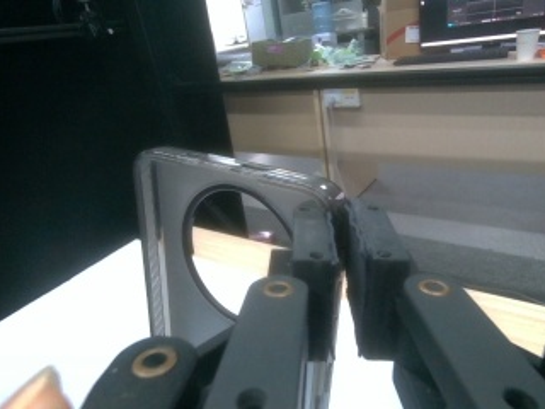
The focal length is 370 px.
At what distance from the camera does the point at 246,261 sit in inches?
22.33

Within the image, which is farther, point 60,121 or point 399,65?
point 399,65

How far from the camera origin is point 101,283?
555 millimetres

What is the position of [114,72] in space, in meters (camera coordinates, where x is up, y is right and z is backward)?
(0.501, -0.594, -1.455)

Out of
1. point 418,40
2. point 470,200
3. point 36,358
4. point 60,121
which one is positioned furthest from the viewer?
point 470,200

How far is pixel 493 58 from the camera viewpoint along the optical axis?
1312mm

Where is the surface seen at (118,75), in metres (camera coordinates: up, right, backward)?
(0.492, -0.585, -1.466)

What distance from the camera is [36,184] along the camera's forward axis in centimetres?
123.1

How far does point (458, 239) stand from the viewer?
1634 mm

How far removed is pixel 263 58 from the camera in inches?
77.88

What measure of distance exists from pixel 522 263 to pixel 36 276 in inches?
70.19

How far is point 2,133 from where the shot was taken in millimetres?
1141

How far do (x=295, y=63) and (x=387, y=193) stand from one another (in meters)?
0.900

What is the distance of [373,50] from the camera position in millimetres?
2007

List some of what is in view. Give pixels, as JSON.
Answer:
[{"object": "case", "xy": [166, 247]}]

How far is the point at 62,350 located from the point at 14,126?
98.0cm

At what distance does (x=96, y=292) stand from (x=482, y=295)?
1.656 ft

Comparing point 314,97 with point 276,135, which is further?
point 276,135
